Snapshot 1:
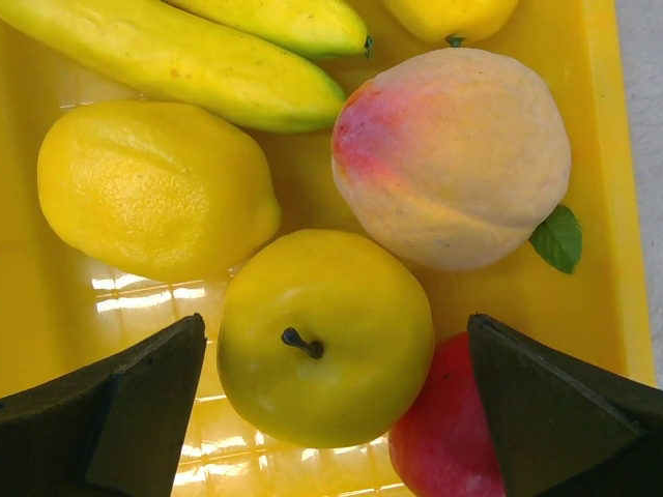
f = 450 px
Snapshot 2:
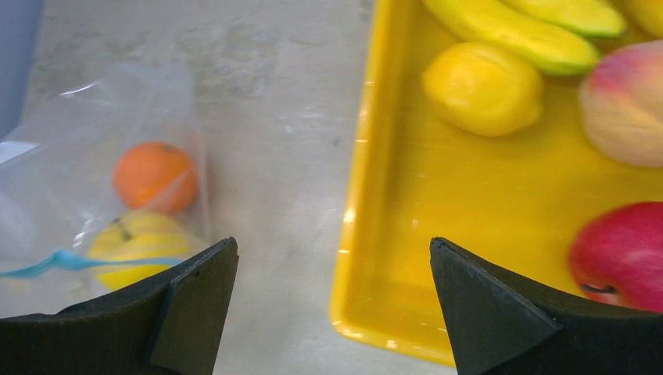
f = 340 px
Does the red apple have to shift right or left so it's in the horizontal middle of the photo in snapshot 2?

left

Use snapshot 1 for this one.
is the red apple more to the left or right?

right

